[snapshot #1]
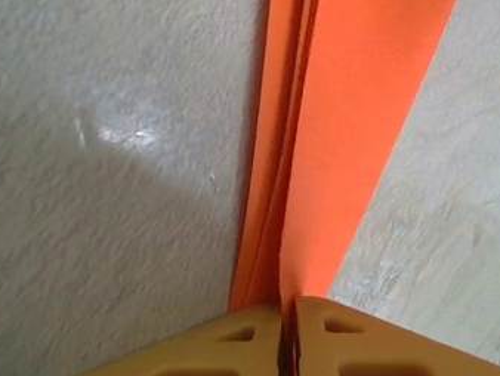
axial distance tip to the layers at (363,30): 1.3 cm
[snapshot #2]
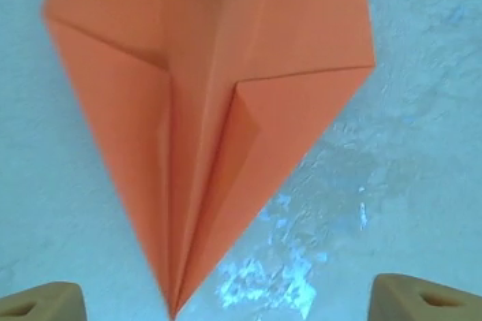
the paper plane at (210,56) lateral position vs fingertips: 0.4 cm to the left
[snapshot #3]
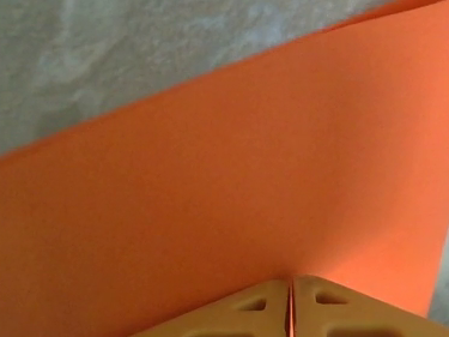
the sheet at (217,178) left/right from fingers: 1.0 cm to the left
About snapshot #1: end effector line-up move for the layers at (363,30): 1.1 cm to the right; 4.6 cm up
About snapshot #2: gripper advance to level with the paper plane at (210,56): 11.2 cm
